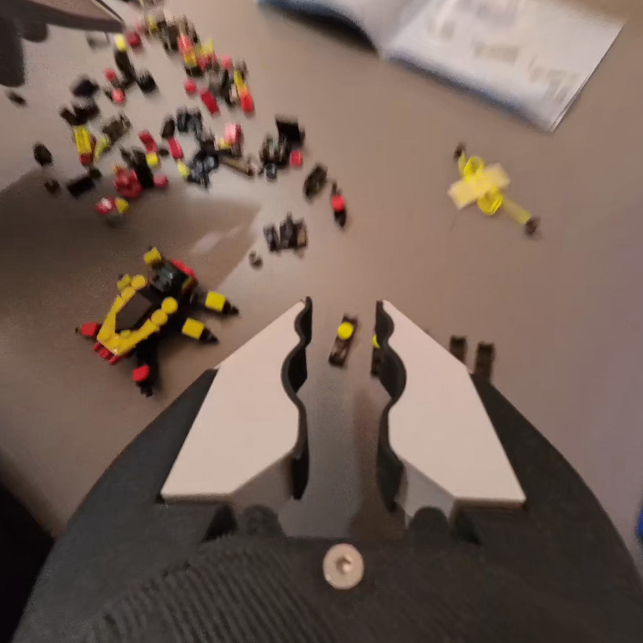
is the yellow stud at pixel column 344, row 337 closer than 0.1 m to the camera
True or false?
false
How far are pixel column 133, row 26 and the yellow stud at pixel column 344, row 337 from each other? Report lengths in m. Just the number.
0.324
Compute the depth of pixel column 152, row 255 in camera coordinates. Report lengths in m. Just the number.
0.213
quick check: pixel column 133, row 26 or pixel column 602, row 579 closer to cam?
pixel column 602, row 579
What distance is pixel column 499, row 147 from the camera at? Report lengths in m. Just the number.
0.217
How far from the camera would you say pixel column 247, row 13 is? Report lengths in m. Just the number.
0.289
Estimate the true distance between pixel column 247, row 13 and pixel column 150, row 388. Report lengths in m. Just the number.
0.305
